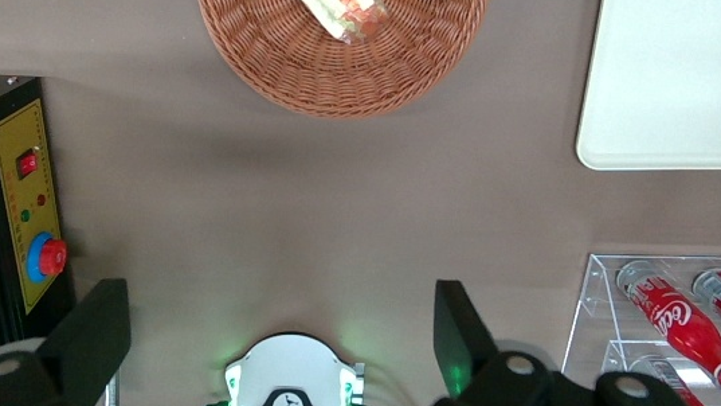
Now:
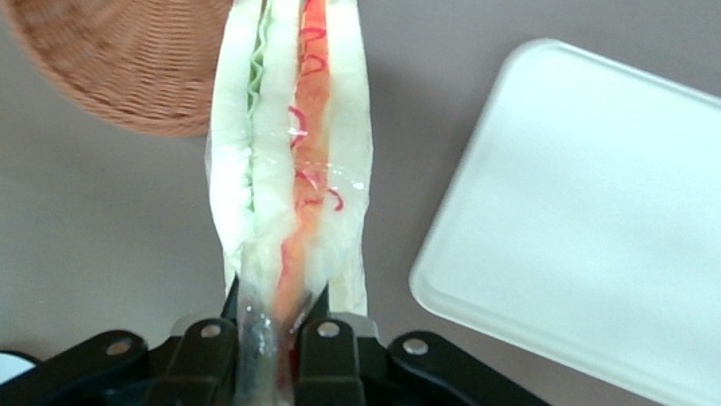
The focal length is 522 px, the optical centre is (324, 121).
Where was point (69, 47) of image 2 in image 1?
[282, 74]
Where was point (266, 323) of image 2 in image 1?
moved
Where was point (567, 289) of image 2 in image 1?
[690, 117]
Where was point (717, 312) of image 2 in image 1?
out of view
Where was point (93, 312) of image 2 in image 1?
[334, 276]
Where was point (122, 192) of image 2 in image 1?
[337, 174]
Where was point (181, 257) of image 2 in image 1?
[396, 205]
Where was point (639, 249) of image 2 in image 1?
out of view
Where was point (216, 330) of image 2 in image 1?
on the gripper
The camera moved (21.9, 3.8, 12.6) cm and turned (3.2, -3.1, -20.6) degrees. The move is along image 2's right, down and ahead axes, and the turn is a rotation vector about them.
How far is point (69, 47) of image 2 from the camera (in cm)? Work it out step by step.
Same point in image 1: (282, 74)
Lens distortion: small
With the camera's turn undone = (282, 74) rotated by (-3.2, 3.1, 20.6) degrees = (324, 96)
Shift in x = 324 - 69 = 255 px
Pixels from centre = 324 - 324 = 0 px
Depth = (focal length * move right - pixels from centre * move ahead) / shift = (522 * 21.9 - 0 * 12.6) / 255 = (11431.8 - 0) / 255 = 11431.8 / 255 = 44.8 cm
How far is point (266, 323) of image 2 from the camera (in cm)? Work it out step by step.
Same point in image 1: it moved, so can't triangulate
Depth by eye ≈ 12.3 cm
